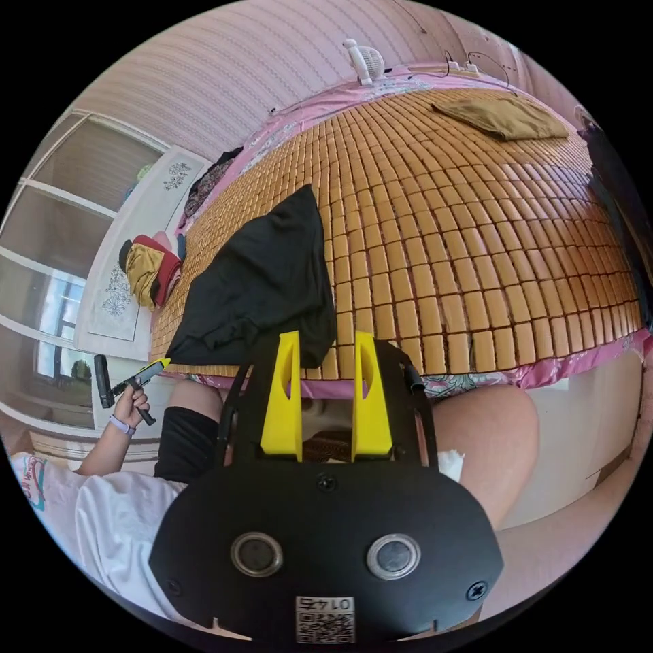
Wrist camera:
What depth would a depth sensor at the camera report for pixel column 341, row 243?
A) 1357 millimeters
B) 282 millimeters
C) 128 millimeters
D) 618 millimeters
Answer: B) 282 millimeters
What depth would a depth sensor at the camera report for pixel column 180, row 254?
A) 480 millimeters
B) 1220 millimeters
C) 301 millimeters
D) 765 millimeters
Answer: D) 765 millimeters
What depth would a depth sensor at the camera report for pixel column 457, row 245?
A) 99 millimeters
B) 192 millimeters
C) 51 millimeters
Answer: B) 192 millimeters
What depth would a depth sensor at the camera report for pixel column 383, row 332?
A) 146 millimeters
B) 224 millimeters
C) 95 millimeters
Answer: B) 224 millimeters
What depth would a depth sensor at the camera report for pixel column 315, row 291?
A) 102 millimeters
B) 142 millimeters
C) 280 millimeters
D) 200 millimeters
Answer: C) 280 millimeters
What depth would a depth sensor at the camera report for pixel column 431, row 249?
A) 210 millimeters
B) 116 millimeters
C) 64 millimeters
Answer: A) 210 millimeters
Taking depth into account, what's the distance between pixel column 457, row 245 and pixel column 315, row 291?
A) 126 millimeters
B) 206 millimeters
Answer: B) 206 millimeters
